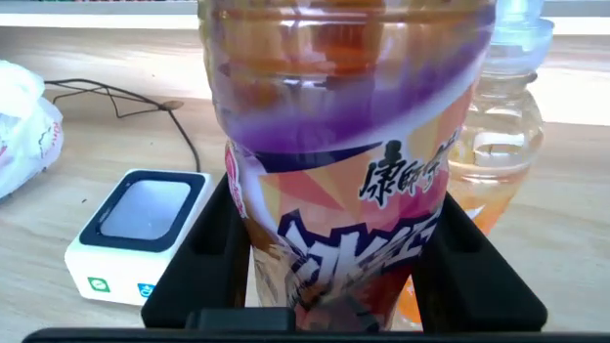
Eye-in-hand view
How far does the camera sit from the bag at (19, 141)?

0.394 metres

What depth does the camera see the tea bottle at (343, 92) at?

0.059 metres

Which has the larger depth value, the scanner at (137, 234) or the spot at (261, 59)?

the scanner at (137, 234)

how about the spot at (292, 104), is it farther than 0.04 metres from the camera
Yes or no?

yes

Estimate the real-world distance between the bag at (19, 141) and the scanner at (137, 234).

0.271 metres

